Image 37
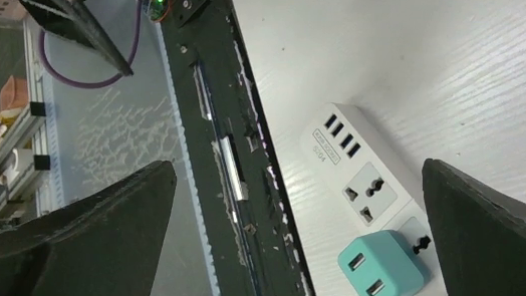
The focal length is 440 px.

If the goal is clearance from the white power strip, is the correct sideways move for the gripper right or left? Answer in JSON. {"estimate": "left"}
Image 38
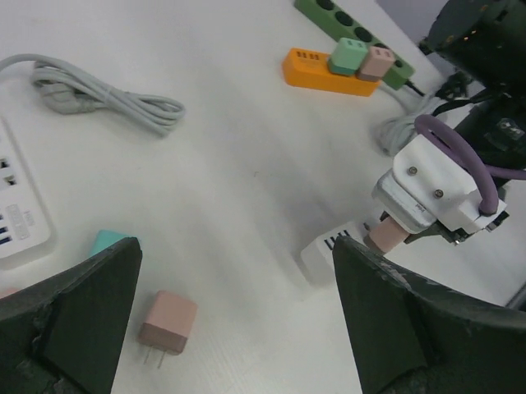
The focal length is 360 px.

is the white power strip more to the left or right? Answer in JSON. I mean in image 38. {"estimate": "left"}
